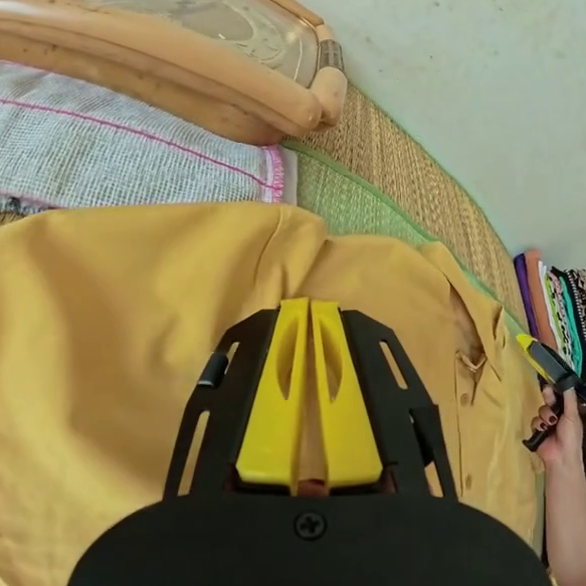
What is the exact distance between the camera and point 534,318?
0.71 m

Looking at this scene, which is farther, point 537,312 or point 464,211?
point 537,312

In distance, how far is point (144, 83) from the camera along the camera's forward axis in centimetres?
16.4

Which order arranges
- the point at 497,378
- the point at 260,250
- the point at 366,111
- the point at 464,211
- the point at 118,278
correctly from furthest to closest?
the point at 464,211
the point at 366,111
the point at 497,378
the point at 260,250
the point at 118,278

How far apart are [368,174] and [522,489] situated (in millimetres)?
642

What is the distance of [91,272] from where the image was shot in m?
0.13

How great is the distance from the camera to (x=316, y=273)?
221mm

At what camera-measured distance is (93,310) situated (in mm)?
124

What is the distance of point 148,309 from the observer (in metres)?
0.14

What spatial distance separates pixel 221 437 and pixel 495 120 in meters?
0.74

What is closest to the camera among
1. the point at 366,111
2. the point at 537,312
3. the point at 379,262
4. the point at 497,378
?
the point at 379,262

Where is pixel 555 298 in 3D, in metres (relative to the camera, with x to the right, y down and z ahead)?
(0.865, 0.002, 0.683)

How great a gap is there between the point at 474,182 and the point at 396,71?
1.206ft

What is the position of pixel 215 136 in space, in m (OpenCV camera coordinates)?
(-0.062, -0.124, 0.201)

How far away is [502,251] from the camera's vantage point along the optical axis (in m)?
0.71

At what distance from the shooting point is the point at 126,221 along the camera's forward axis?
0.14m

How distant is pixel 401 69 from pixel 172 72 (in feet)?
1.59

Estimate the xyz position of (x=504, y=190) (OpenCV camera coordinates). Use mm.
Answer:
(576, -294, 618)

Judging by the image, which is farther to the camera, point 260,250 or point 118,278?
point 260,250

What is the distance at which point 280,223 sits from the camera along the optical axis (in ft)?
0.60

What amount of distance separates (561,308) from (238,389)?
1.06 metres

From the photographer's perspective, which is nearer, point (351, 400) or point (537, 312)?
point (351, 400)

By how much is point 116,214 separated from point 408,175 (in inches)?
17.95
